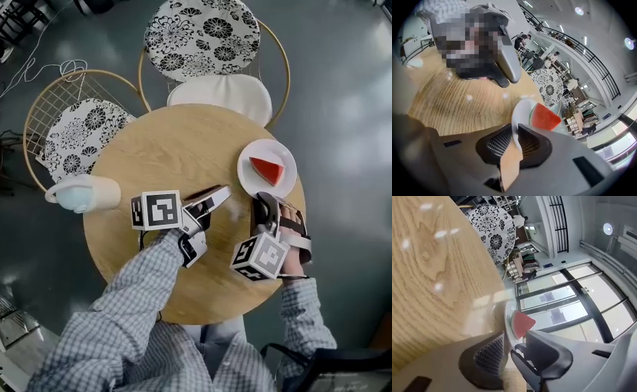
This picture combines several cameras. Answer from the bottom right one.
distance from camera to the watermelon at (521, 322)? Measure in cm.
18.2
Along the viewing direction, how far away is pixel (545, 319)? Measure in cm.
224.7
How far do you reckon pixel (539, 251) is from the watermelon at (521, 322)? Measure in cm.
534.3
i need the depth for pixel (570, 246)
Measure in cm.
334.6
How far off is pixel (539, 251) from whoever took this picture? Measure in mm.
4462
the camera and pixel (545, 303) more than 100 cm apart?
Yes.
